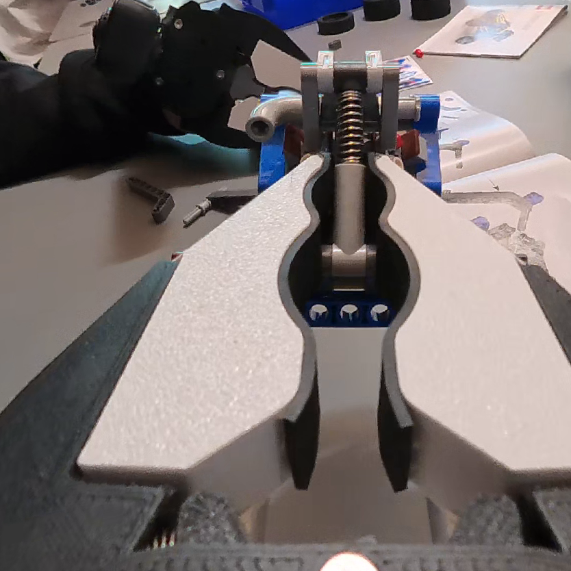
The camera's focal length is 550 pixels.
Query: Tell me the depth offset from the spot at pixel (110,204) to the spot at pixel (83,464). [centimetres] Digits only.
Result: -32.7
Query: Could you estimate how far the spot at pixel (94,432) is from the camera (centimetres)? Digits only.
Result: 7.4
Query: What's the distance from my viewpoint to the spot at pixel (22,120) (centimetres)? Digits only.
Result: 44.1
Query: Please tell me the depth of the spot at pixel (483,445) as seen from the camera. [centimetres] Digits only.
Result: 6.7
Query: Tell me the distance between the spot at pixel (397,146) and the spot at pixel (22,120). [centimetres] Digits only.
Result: 38.6
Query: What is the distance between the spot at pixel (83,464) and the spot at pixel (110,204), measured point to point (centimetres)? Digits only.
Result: 35.0
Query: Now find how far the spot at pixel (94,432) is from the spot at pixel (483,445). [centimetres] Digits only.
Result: 4.7
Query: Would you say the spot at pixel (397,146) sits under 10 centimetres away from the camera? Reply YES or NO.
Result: NO
